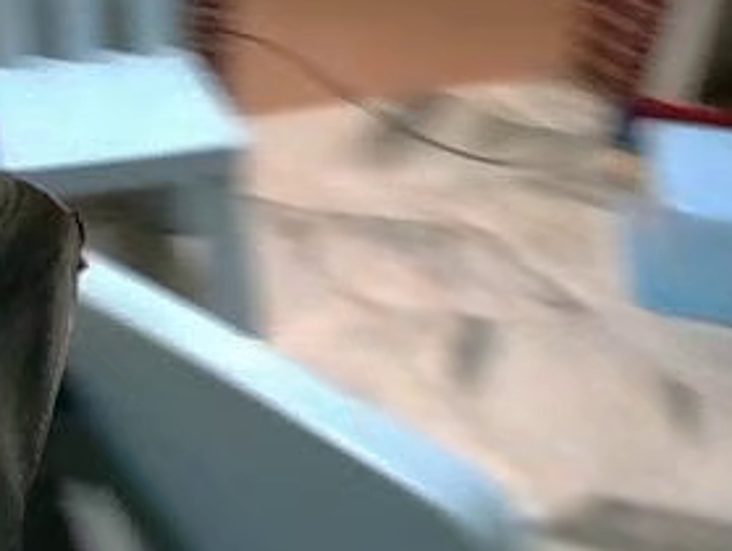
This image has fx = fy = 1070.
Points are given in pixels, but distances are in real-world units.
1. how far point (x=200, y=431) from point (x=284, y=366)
~44 mm
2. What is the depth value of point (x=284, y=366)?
~434 mm
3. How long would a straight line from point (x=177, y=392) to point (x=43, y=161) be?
~775 mm
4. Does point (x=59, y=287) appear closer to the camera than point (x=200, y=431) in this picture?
Yes
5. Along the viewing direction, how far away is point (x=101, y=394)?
~460 mm
